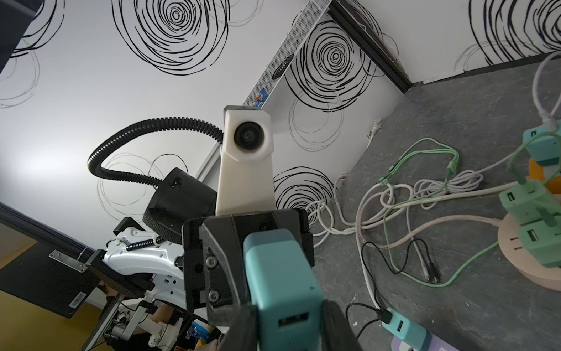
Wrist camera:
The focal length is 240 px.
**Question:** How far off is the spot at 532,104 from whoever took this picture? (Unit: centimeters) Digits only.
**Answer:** 39.2

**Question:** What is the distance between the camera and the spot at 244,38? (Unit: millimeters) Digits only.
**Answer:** 725

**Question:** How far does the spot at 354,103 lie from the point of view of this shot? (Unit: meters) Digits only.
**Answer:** 0.816

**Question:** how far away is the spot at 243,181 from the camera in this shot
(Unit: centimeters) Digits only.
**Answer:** 18.1

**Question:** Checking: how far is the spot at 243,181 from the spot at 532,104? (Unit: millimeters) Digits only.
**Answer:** 515

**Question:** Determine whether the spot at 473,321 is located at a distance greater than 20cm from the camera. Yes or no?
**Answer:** yes

